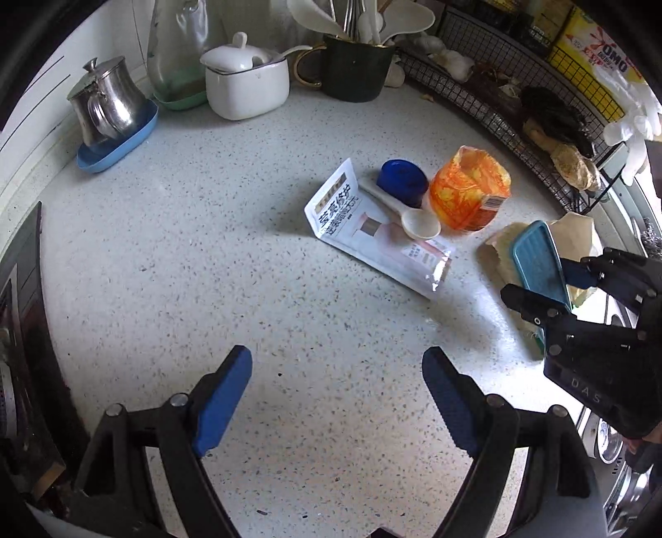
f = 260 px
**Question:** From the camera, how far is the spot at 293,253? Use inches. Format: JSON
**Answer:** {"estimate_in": 7.1}

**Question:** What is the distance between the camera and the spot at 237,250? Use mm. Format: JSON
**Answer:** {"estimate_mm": 176}

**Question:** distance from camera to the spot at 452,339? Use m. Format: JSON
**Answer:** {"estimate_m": 0.173}

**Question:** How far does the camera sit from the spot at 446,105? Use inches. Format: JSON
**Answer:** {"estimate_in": 12.1}

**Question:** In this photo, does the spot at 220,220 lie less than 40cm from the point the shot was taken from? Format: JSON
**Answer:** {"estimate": true}

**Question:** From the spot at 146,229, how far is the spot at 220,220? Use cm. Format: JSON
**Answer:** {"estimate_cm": 7.2}

